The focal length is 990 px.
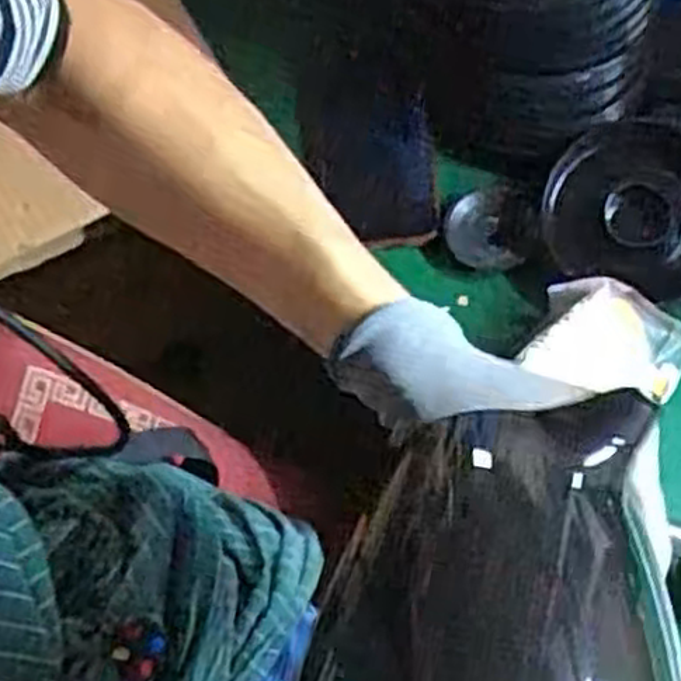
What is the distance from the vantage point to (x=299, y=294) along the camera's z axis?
1.245 ft

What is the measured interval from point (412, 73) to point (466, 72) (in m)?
0.043

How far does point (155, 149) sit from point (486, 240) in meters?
0.297

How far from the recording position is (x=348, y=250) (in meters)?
0.380

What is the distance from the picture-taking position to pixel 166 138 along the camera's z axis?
393 mm

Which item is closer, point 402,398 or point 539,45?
point 402,398

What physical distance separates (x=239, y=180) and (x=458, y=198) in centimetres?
29.4

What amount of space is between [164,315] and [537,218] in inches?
14.35

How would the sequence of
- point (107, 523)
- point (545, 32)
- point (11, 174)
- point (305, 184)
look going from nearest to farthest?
point (305, 184)
point (107, 523)
point (545, 32)
point (11, 174)

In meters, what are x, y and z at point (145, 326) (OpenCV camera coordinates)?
(-0.162, -0.010, 0.878)

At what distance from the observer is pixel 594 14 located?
564 millimetres

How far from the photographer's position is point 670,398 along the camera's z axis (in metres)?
0.568

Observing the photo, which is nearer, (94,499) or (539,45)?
(94,499)

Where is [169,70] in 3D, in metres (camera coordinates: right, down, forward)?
(-0.063, -0.102, 0.401)

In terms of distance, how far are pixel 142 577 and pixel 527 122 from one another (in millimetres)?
374

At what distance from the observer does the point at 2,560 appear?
16.48 inches

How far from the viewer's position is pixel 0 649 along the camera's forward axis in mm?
412

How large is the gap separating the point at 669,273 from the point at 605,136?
9.9 cm

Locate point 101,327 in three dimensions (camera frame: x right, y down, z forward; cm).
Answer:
(-19.8, -0.9, 88.0)

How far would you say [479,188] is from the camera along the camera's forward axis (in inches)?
25.90

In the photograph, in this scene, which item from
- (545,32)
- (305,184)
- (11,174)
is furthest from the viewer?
(11,174)

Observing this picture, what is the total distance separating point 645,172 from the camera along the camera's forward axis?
24.38 inches

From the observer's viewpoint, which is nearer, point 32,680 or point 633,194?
point 32,680
